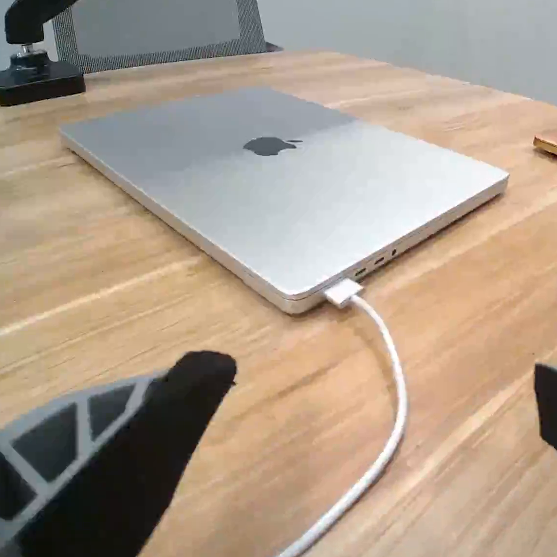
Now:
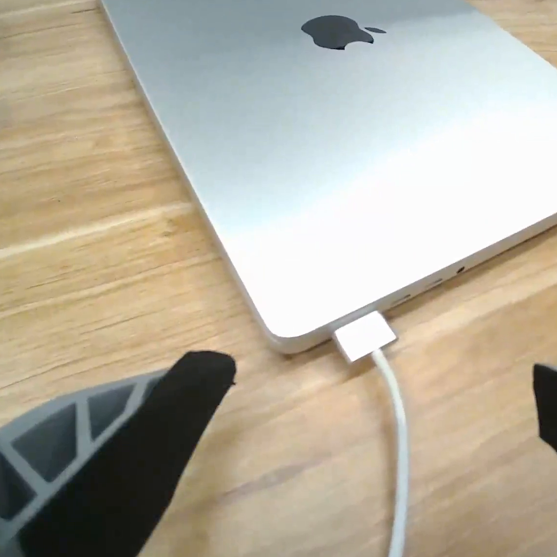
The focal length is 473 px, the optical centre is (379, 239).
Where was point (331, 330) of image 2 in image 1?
[322, 291]
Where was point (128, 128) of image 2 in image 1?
[137, 224]
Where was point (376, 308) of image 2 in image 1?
[347, 276]
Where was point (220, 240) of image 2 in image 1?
[235, 258]
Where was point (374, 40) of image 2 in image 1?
[296, 146]
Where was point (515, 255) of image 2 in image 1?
[428, 245]
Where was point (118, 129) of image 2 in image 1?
[129, 226]
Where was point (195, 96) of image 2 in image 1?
[185, 192]
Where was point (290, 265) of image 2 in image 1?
[285, 262]
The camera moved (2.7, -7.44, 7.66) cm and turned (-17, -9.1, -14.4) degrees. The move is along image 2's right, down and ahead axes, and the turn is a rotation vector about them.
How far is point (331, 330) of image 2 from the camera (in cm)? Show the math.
In image 1: (322, 291)
Lens distortion: small
Without the rotation = (322, 291) rotated by (17, 9.1, 14.4) degrees = (404, 144)
Shift in y = 144 - 330 = -186 px
Pixels from centre = 144 - 239 = -95 px
Depth = (focal length × move down - pixels from centre × move ahead) / shift = (473 × (-7.44) - (-95) × 7.66) / (-186) = (-3519.12 - (-727.7)) / (-186) = -2791.42 / (-186) = 15.0 cm
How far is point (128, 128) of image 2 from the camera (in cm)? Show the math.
In image 1: (137, 224)
Lens distortion: too large to triangulate
Estimated depth ≈ 20.8 cm
